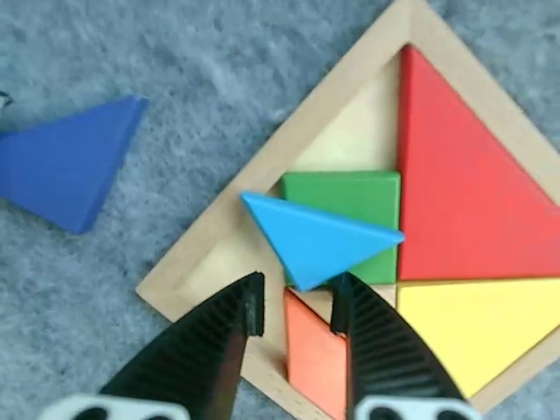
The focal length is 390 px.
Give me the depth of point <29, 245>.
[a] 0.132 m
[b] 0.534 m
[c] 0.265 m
[a]
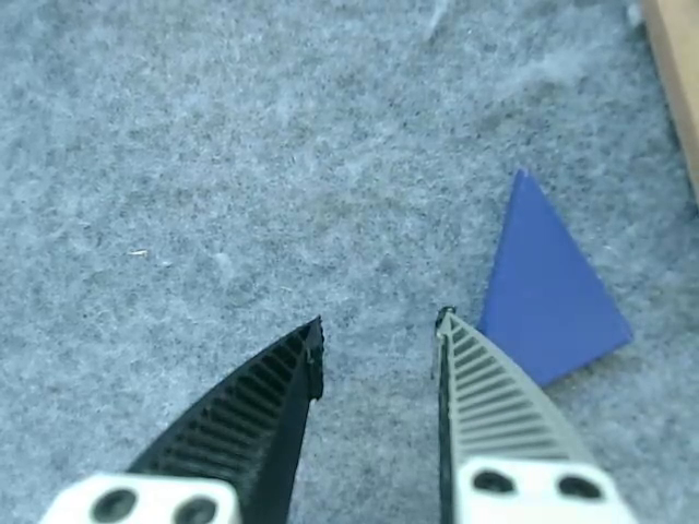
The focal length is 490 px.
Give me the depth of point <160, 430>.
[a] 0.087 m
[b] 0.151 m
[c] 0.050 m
[b]
